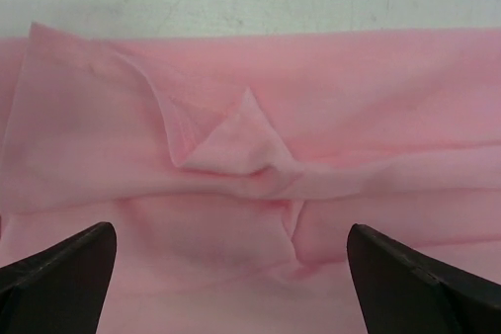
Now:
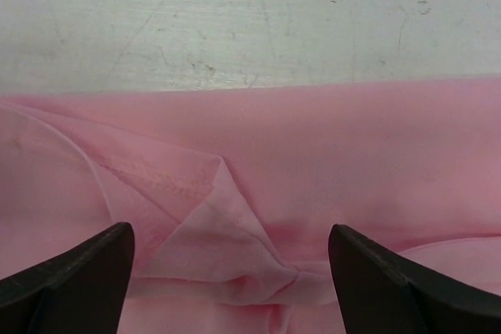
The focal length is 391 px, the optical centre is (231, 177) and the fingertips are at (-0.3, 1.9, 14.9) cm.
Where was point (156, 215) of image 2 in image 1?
[194, 129]
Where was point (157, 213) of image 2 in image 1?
[195, 128]
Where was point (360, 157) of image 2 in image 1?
[357, 90]
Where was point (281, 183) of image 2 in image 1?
[294, 107]
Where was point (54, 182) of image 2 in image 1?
[119, 103]
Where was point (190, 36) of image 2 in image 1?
out of view
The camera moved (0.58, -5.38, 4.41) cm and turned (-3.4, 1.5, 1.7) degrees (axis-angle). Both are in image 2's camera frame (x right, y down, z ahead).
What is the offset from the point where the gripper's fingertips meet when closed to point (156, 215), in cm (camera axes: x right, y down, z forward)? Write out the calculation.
Same point in image 1: (194, 129)
Lens distortion: small
Without the rotation = (194, 129) rotated by (3.4, -1.5, -1.7) degrees = (181, 106)
Disparity in y = 106 - 215 = -109 px
Pixels from centre = 106 - 177 = -71 px
Depth = (focal length * move down - pixels from centre * move ahead) / disparity = (391 * (-5.38) - (-71) * 4.41) / (-109) = (-2103.58 - (-313.11)) / (-109) = -1790.47 / (-109) = 16.4 cm
Right of the camera = (x - centre x) * depth / focal length = (156 - 231) * 16.4 / 391 = -3.1 cm
Down from the camera = (y - centre y) * depth / focal length = (215 - 177) * 16.4 / 391 = 1.6 cm
From the fingertips = (right, down, depth) - fingertips = (-3.1, 1.6, 16.4) - (-0.3, 1.9, 14.9) = (-2.8, -0.3, 1.5) cm
Would closing now pinch that exact spot? maybe
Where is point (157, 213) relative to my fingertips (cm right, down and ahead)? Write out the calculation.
Same point in image 1: (195, 128)
Lens distortion: small
Without the rotation = (195, 128) rotated by (3.4, -1.5, -1.7) degrees = (182, 105)
Disparity in y = 105 - 213 = -108 px
Pixels from centre = 105 - 177 = -72 px
Depth = (focal length * move down - pixels from centre * move ahead) / disparity = (391 * (-5.38) - (-72) * 4.41) / (-108) = (-2103.58 - (-317.52)) / (-108) = -1786.06 / (-108) = 16.5 cm
Right of the camera = (x - centre x) * depth / focal length = (157 - 231) * 16.5 / 391 = -3.1 cm
Down from the camera = (y - centre y) * depth / focal length = (213 - 177) * 16.5 / 391 = 1.5 cm
From the fingertips = (right, down, depth) - fingertips = (-3.1, 1.5, 16.5) - (-0.3, 1.9, 14.9) = (-2.8, -0.4, 1.6) cm
Would closing now pinch that exact spot? maybe
